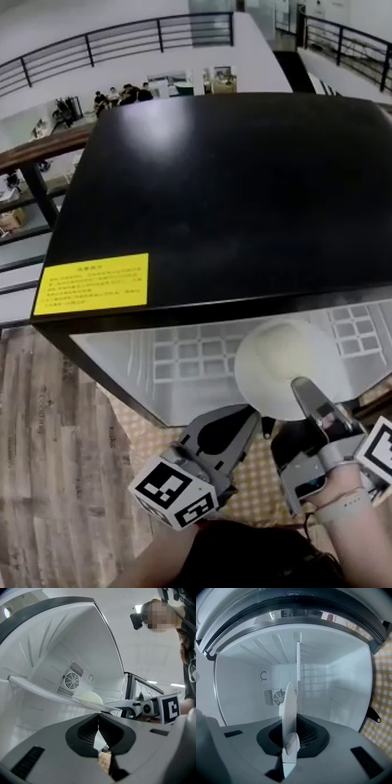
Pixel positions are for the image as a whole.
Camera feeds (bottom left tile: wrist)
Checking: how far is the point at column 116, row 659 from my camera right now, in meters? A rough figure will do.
The point at column 116, row 659 sits about 0.25m away.
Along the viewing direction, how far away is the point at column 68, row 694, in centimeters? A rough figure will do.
It's about 26cm away.
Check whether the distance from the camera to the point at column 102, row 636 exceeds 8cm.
Yes
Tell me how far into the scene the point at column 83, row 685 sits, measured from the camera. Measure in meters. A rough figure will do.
I'd estimate 0.35m.
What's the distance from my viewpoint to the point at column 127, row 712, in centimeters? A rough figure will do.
Somewhere near 26cm.
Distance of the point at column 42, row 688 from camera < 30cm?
Yes
